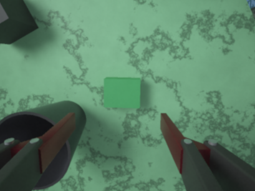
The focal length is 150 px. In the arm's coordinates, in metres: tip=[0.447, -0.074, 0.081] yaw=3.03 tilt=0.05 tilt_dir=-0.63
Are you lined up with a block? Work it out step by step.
Block: pixel (122, 92)
Going straight down, the gripper lands at: (123, 100)
Error right in the picture ≈ -0.002 m
Error up in the picture ≈ 0.011 m
Picture right, in the arm's axes = (cos(yaw), sin(yaw)) = (cos(3.03), sin(3.03)) = (-0.994, 0.111)
Picture up, in the arm's axes = (-sin(yaw), cos(yaw)) = (-0.111, -0.994)
Move = error right · picture right + error up · picture up = -0.002 · (-0.994, 0.111) + 0.011 · (-0.111, -0.994) = (0.001, -0.011) m
Goal = tip + move = (0.447, -0.074) + (0.001, -0.011) = (0.448, -0.085) m
Length of the move = √(0.001² + (-0.011)²) = 0.011 m
Lined up (within 0.02 m)? 0.011 < 0.02, so yes
